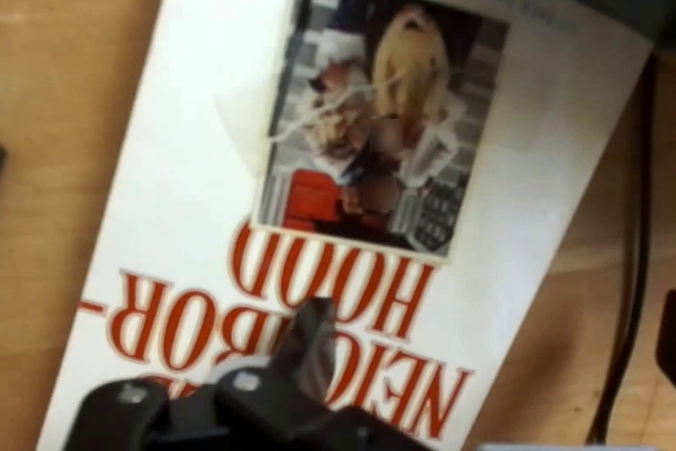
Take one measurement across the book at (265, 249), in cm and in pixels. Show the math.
True size ~ 11.4 cm
Edges: (107, 205), (520, 321)
Size in pixels = sqrt((520 - 107)**2 + (321 - 205)**2) = 429 px
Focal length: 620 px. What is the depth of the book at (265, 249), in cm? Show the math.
Distance from the camera = focal length * true size / size in pixels = 620 * 11.4 / 429 = 16.5 cm
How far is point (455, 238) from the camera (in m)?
0.167
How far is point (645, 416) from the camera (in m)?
0.200
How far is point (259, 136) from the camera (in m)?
0.150
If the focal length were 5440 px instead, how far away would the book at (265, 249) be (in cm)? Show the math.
Distance from the camera = focal length * true size / size in pixels = 5440 * 11.4 / 429 = 144.6 cm
